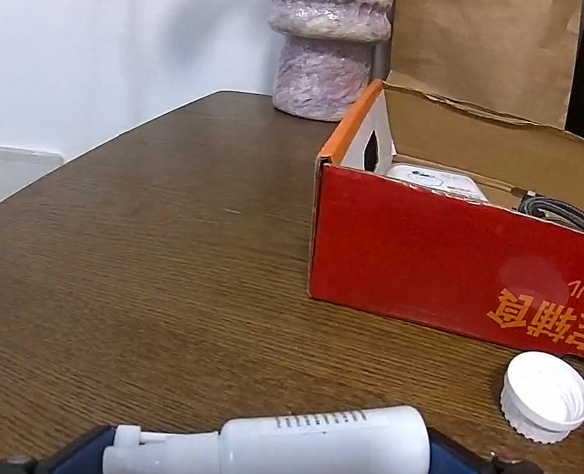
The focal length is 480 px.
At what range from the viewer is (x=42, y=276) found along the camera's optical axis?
8.91 inches

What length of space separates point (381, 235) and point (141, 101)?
60.0cm

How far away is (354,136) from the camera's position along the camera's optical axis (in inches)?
9.64

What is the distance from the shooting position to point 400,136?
1.292 ft

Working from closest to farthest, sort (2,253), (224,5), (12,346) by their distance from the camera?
(12,346)
(2,253)
(224,5)

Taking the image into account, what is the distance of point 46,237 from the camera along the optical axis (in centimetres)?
26.0

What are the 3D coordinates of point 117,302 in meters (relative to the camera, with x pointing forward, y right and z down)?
(0.212, -0.082, 0.029)

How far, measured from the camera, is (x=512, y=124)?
1.180 feet

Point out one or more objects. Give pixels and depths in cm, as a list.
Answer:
- white spray bottle (270, 458): 11.6 cm
- table (143, 285): 22.6 cm
- red box (492, 266): 18.7 cm

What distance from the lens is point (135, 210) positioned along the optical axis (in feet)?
0.966

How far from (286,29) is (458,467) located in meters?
0.446

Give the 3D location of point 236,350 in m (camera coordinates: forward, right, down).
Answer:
(0.192, -0.023, 0.047)

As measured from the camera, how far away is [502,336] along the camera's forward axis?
0.669 ft

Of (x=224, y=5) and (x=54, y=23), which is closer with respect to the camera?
(x=224, y=5)

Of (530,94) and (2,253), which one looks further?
(530,94)

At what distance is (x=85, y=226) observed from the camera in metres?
0.272

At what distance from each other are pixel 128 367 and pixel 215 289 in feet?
0.206

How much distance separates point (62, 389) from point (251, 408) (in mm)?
75
